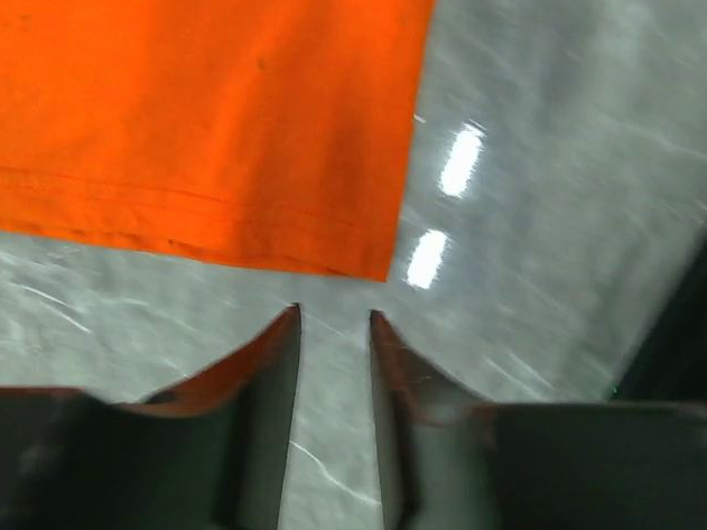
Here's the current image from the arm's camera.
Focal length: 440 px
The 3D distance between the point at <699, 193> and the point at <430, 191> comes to 0.109 m.
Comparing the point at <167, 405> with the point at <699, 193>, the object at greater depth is the point at <699, 193>.
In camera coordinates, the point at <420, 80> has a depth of 0.163 m.
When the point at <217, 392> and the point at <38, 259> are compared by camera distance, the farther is the point at <38, 259>.
